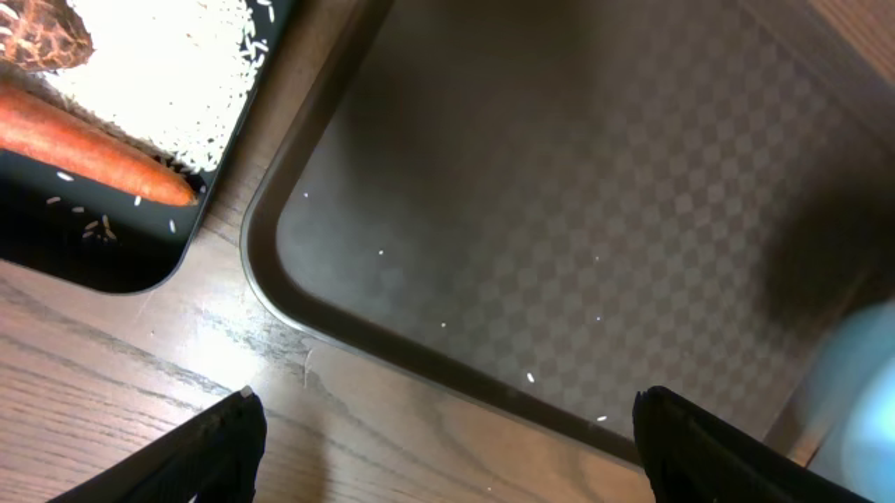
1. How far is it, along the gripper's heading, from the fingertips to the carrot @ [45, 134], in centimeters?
11.4 cm
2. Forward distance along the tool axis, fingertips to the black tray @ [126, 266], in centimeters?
11.6 cm
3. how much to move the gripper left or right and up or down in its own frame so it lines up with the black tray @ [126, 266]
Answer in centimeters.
15.2 cm to the left, 2.7 cm down
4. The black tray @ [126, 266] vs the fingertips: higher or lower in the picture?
higher
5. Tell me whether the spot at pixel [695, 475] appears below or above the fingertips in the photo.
below
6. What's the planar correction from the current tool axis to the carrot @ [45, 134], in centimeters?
16.5 cm to the left, 3.5 cm up
